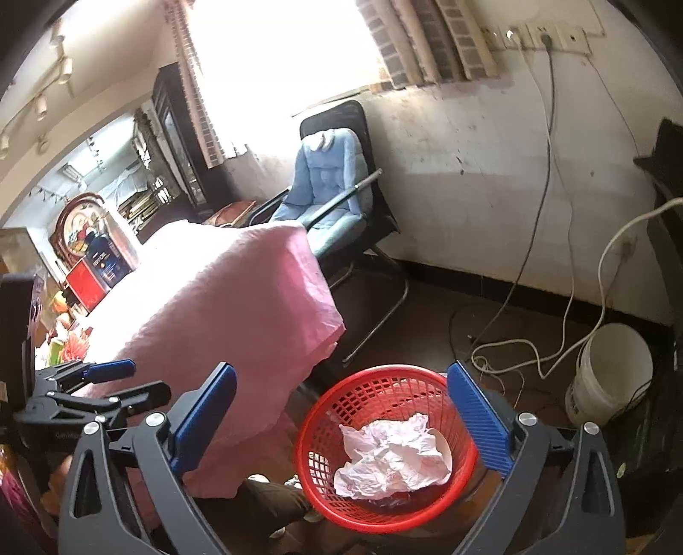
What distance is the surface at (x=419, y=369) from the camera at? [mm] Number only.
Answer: 299
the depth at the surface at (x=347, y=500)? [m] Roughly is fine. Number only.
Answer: 0.26
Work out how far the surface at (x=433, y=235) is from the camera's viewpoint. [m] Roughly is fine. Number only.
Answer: 1.02
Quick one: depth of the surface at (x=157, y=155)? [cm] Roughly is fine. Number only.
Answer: 204
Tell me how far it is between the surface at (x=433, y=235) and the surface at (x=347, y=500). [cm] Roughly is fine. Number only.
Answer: 98
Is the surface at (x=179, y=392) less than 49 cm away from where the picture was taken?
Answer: Yep
